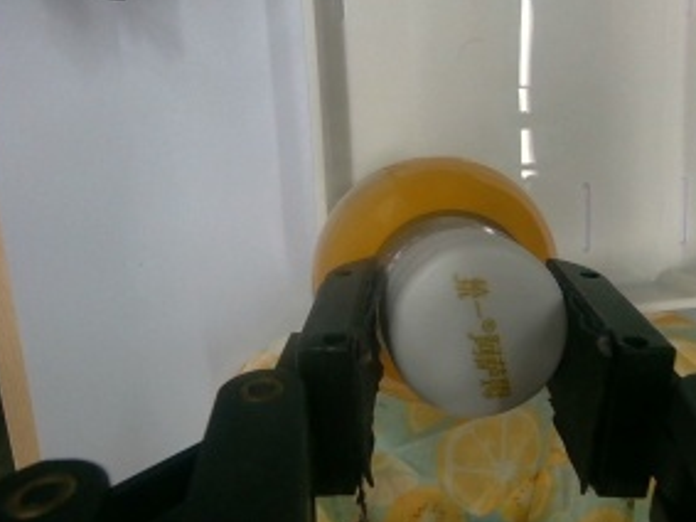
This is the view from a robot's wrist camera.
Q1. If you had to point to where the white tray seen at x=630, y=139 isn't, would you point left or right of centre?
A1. Left

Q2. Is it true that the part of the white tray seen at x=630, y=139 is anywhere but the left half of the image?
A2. Yes

